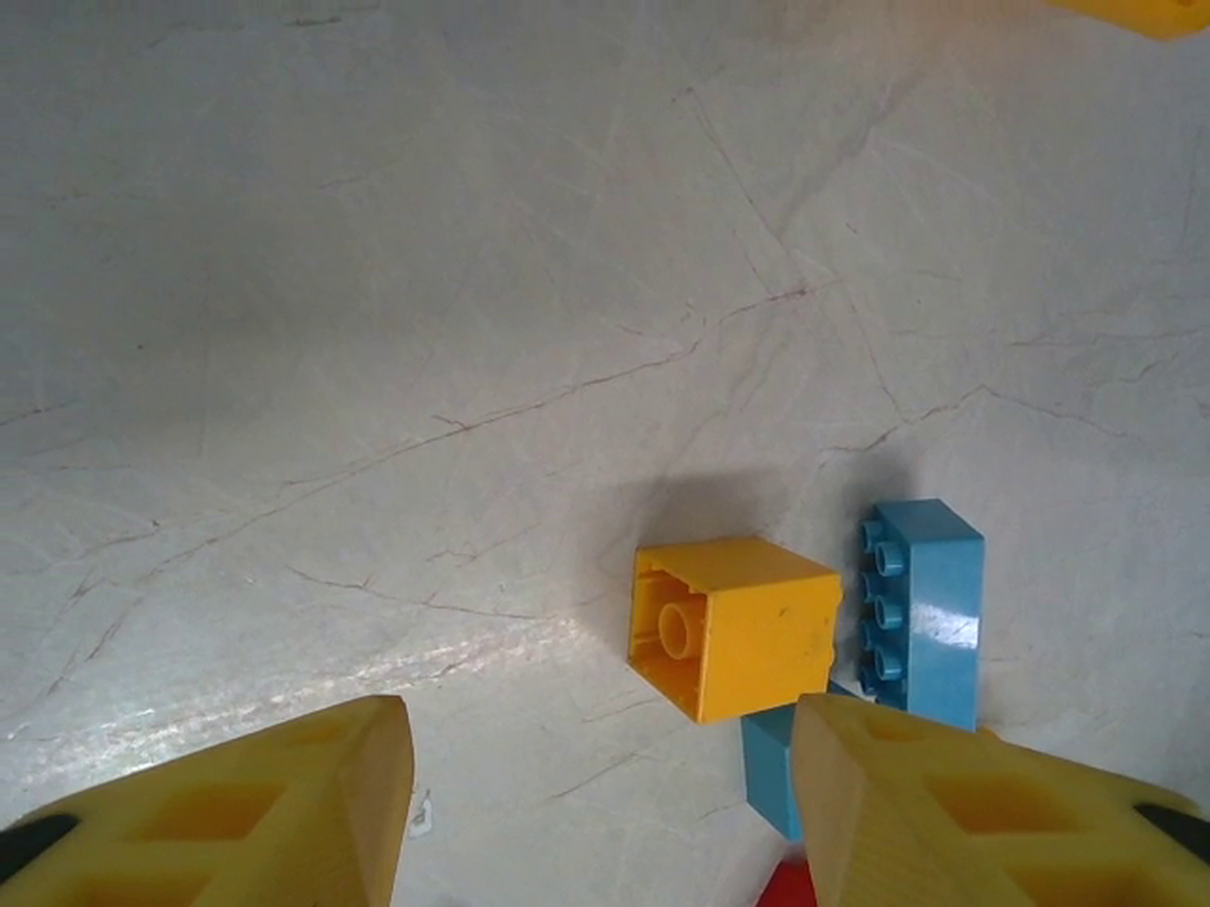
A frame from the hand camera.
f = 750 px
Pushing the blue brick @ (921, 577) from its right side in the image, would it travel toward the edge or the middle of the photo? the middle
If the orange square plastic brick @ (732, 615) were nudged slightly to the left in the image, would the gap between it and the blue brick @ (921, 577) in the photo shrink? no
